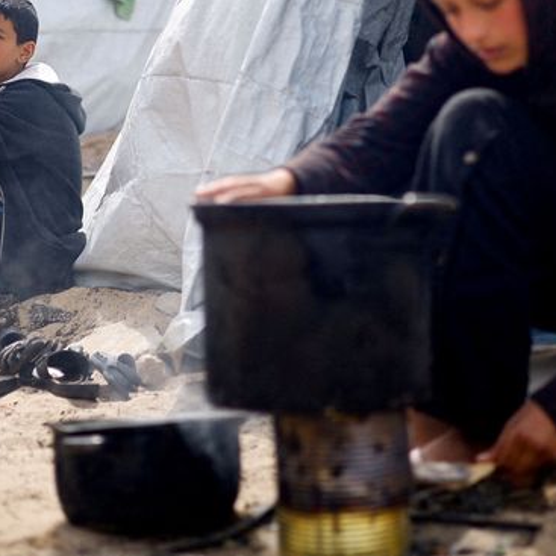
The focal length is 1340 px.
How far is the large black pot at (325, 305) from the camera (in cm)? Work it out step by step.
Edges: (193, 212), (455, 212)
Actual size: about 32.8 cm
Apparent size = 455 - 193 = 262 px
Depth = focal length * actual size / apparent size = 1340 * 32.8 / 262 = 167.8 cm
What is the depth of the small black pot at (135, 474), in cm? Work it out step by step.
Edges: (54, 481), (241, 470)
Actual size: about 27.5 cm
Apparent size = sqrt((241 - 54)^2 + (481 - 470)^2) = 187 px
Depth = focal length * actual size / apparent size = 1340 * 27.5 / 187 = 197.1 cm
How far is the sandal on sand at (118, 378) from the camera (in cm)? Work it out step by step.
Edges: (89, 355), (137, 391)
Actual size: about 14.2 cm
Apparent size = sqrt((137 - 89)^2 + (391 - 355)^2) = 60 px
Depth = focal length * actual size / apparent size = 1340 * 14.2 / 60 = 317.1 cm
